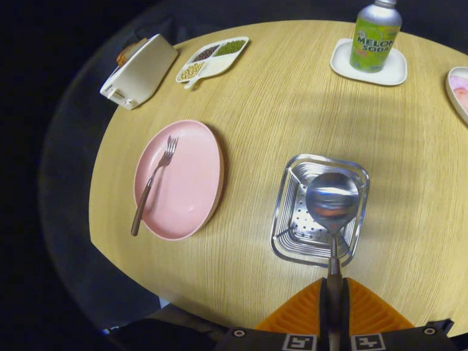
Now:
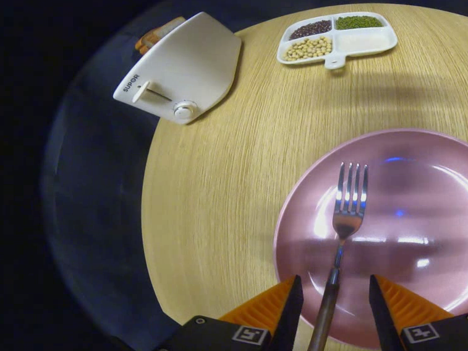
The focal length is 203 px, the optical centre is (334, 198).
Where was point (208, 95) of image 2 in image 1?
[141, 96]
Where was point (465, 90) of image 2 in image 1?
[249, 93]
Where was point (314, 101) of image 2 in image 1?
[178, 104]
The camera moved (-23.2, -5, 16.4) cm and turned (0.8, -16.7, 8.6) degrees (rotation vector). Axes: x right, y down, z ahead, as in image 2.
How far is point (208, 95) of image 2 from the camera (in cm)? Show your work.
Same point in image 1: (141, 96)
Lens distortion: too large to triangulate
Depth by eye: about 19.2 cm
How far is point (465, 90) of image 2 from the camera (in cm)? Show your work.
Same point in image 1: (249, 93)
Lens distortion: too large to triangulate
Depth by eye: about 15.6 cm
